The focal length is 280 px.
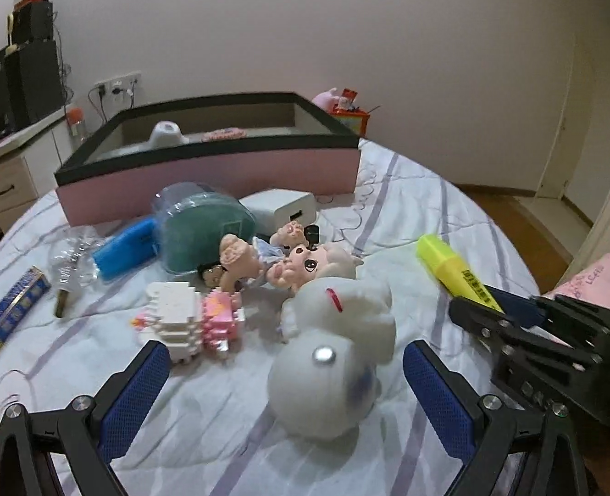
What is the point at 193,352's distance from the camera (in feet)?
0.40

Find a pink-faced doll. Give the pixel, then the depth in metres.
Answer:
(291, 262), 0.146 metres

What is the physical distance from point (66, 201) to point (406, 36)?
167.6 centimetres

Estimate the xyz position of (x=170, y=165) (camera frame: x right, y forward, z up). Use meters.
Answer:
(-0.106, 0.202, 0.067)

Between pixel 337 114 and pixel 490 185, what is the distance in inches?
66.58

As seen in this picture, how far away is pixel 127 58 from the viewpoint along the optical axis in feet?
2.89

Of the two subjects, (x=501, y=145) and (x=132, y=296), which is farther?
(x=501, y=145)

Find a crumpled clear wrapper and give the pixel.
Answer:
[71, 262]

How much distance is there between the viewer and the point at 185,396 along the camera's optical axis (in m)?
0.11

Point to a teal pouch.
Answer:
(199, 234)

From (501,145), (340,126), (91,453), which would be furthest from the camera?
(501,145)

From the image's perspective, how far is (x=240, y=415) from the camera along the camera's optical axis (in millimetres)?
107

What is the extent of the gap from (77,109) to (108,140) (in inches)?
42.27

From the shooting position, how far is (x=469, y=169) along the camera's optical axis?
187.0 cm

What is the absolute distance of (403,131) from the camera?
1.55 metres

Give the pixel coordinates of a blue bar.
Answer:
[126,248]

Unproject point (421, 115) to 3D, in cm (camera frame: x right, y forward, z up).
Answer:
(73.0, 150.6, 81.5)

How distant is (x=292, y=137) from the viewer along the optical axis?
22.1 cm

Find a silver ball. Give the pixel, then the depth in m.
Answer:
[324, 355], 0.093 m

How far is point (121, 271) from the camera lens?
0.16 metres

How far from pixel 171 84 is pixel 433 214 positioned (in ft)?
4.28

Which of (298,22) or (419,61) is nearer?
(298,22)
